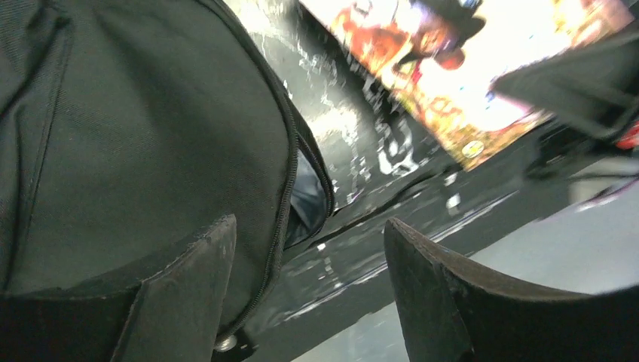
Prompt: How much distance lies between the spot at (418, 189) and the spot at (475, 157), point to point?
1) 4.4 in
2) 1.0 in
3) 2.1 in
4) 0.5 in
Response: 1

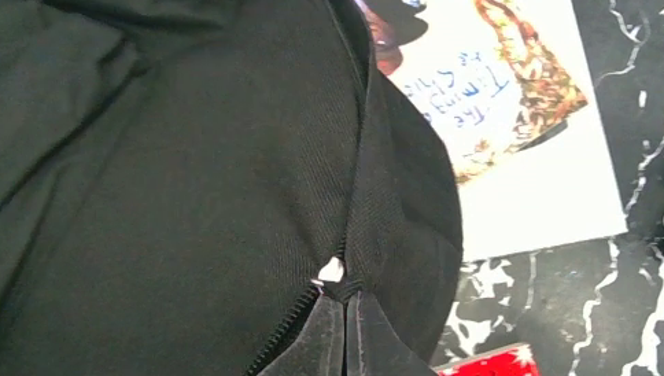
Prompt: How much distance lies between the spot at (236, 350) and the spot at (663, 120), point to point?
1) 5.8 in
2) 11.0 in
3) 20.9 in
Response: 2

